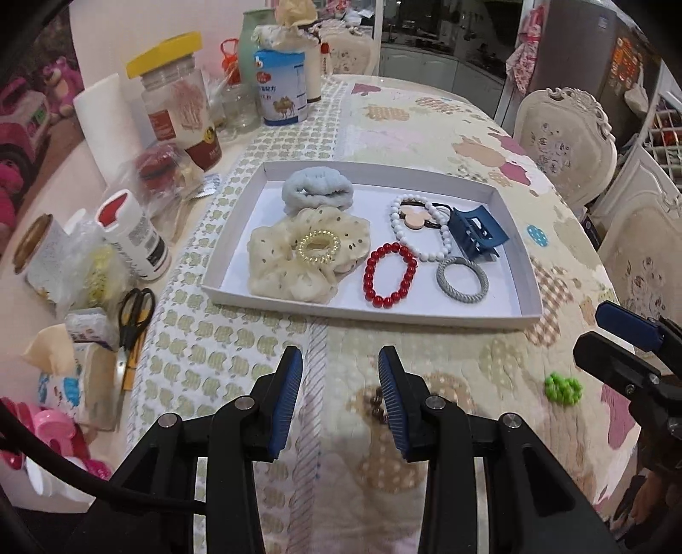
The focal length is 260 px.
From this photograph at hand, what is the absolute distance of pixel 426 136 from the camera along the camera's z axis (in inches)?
17.58

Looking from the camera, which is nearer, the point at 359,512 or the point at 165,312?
the point at 359,512

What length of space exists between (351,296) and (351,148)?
0.289 meters

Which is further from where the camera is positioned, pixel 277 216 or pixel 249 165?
pixel 249 165

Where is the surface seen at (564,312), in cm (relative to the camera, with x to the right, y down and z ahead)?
(28.6, 3.3, 24.3)

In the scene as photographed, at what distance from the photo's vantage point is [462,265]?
27.2cm

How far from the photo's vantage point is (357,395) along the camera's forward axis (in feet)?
0.671

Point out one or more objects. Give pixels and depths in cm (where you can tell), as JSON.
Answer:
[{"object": "red bead bracelet", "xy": [390, 275]}, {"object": "milk-powder tin", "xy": [281, 85], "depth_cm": 38.4}, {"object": "cream dotted scrunchie", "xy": [298, 264], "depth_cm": 23.2}, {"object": "blue scrunchie", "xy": [317, 189], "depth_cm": 27.8}, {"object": "grey hair ring", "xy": [462, 281]}, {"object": "white bead bracelet", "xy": [422, 232]}]

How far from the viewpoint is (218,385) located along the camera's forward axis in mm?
204

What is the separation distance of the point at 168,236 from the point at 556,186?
3.458 feet

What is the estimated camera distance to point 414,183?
0.333 m

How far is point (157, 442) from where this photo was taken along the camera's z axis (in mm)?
53

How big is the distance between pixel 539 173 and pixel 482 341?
0.469m

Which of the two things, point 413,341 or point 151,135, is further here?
point 151,135

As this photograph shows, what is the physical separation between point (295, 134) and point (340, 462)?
1.692 feet

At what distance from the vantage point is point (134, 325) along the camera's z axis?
0.223 meters

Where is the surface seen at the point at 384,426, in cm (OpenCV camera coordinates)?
(3.5, 11.4, 19.0)

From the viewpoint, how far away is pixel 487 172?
38.9cm
